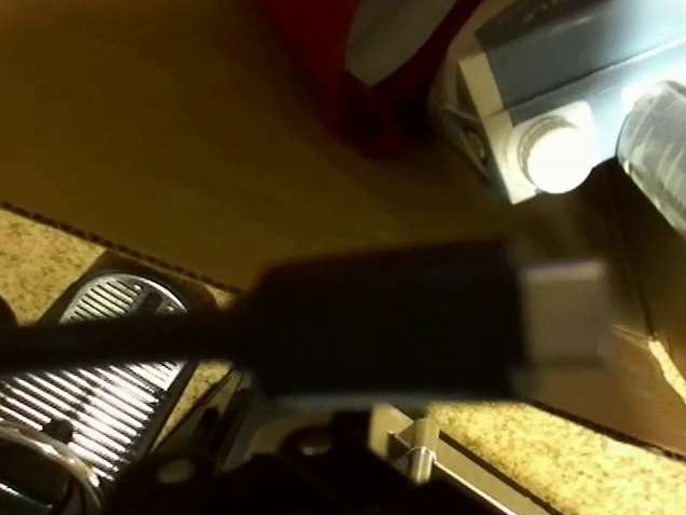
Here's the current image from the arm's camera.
Operator: I need to know if the spot at pixel column 389, row 104 is closer than 6 in to the camera. Reply YES or NO.
Robot: NO.
Operator: I need to know if the spot at pixel column 520, row 161 is closer than 5 in to the camera. Reply YES or NO.
Robot: NO.
Operator: When you look at this picture and think about how far things are from the camera, which would you say is nearer, the spot at pixel column 149, row 30 or the spot at pixel column 218, row 448?
Robot: It looks like the spot at pixel column 149, row 30 is nearer.
Operator: So how far away from us is the spot at pixel column 422, row 31 in this picture in inches?
Robot: It's about 13.2 in away.
Operator: Checking: how far is the spot at pixel column 460, row 204 from my camera right now in inches?
Robot: Approximately 12.5 in.
Operator: distance camera the spot at pixel column 197, row 380
(Unit: inches)
Robot: Close to 25.7 in.
Operator: Straight-line distance, the spot at pixel column 520, row 161 to the spot at pixel column 460, row 204 in inches?
Robot: ~1.8 in
